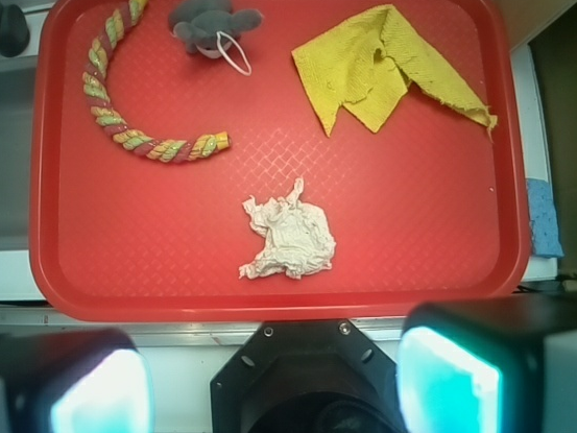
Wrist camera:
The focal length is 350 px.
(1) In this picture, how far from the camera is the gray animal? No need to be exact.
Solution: 26 cm.
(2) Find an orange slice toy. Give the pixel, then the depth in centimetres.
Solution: Not in the image.
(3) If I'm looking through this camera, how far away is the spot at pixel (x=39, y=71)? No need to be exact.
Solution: 28 cm.
